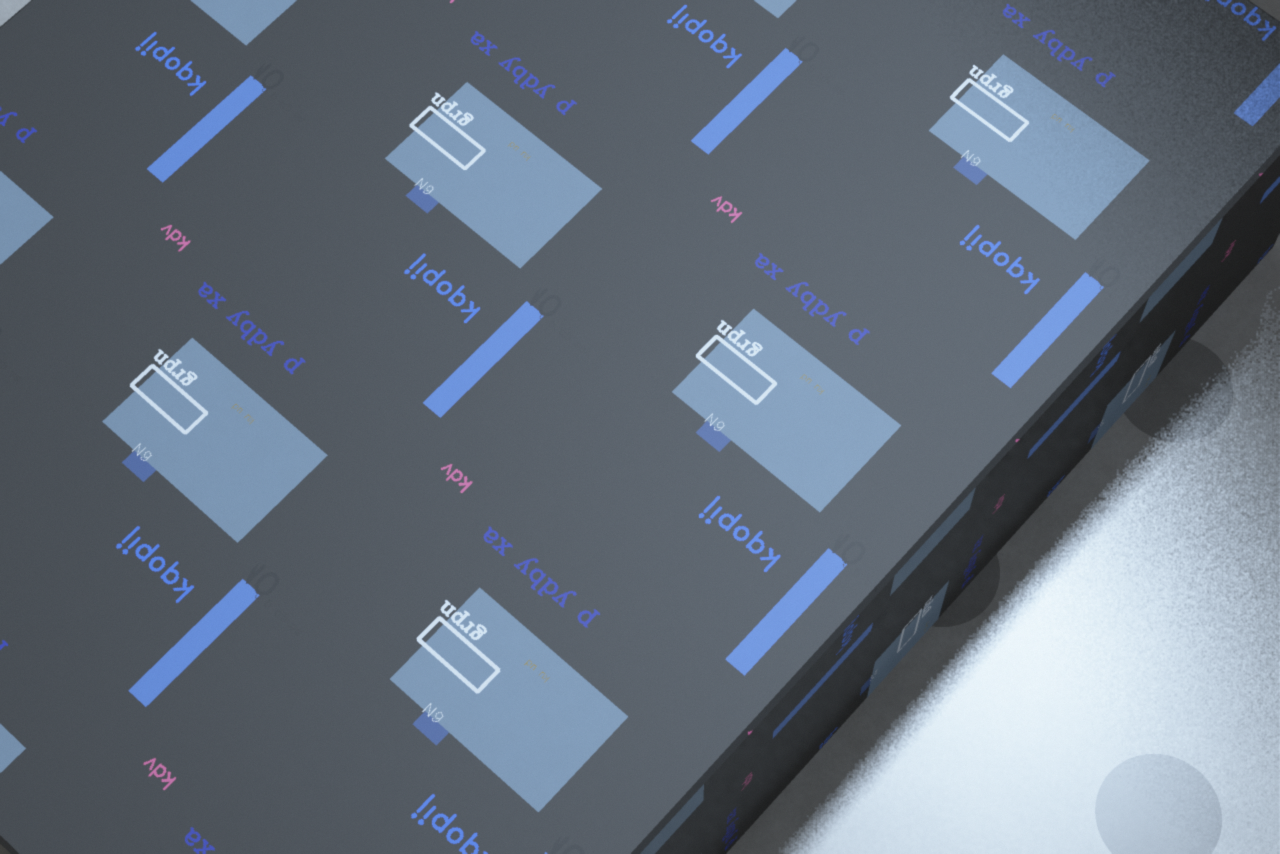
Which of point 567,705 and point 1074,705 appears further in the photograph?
point 1074,705

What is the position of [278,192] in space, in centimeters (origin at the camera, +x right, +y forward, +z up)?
(-5.2, 35.8, 3.4)

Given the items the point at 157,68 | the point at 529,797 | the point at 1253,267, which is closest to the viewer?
the point at 529,797

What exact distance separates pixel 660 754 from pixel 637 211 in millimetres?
81

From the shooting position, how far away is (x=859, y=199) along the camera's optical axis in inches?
14.00

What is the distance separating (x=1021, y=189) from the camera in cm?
35.6

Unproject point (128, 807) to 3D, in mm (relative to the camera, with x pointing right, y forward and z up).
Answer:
(-67, 321, -50)

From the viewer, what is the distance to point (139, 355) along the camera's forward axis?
347 millimetres

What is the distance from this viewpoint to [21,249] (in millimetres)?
354

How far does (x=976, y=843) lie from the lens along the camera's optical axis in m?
0.375

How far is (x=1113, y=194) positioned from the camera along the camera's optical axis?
1.165 feet

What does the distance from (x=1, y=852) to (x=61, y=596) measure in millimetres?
64

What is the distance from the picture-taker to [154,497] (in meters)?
0.339

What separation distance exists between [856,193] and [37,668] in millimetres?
132

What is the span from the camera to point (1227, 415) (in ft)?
1.320

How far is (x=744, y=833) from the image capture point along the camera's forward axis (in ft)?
1.230

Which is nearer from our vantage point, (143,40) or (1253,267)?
(143,40)

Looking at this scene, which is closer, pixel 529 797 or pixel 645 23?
pixel 529 797

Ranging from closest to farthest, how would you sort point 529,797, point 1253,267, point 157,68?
point 529,797 < point 157,68 < point 1253,267

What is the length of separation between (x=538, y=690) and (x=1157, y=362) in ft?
0.415

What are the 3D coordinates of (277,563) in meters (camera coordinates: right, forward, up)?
(-0.049, 0.335, -0.019)

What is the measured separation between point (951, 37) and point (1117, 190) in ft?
0.113

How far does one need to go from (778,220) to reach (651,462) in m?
0.042
